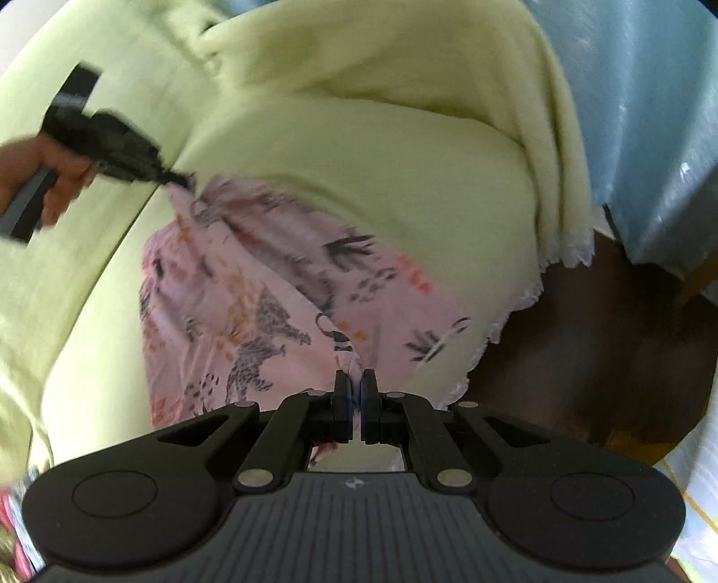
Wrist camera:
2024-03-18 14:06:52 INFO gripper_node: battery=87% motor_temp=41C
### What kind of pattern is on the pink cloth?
Animal and plant prints

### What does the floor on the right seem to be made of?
It seems to be made of dark brown wood.

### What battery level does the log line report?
87%

### The pink garment at (251,287) is how far from the camera, in millimetres?
285 mm

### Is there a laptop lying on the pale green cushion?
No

